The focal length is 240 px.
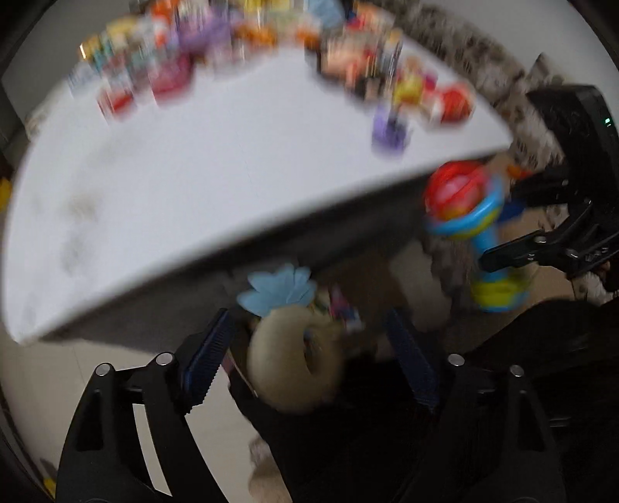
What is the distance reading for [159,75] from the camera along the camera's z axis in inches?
6.16

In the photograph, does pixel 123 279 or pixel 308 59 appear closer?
pixel 123 279

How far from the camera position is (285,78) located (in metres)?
0.20

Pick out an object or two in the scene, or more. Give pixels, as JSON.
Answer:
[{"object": "beige ring", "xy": [294, 364]}]

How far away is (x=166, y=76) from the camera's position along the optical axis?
16.0 centimetres

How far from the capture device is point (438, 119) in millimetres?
206

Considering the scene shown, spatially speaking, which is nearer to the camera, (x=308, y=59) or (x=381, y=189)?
(x=381, y=189)

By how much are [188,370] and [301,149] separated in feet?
0.51

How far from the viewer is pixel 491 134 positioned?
241 millimetres

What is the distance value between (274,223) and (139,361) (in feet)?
3.07

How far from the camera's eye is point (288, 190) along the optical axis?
0.15 m

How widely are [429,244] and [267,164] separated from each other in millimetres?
966

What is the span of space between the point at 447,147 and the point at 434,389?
0.23m

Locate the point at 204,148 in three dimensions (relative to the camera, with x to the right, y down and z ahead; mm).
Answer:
(-80, -78, 155)

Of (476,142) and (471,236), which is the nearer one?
(471,236)

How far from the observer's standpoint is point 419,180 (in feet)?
0.63

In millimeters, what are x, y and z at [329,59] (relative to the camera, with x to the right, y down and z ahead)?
(19, -191, 178)

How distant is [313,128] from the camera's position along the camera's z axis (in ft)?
0.57
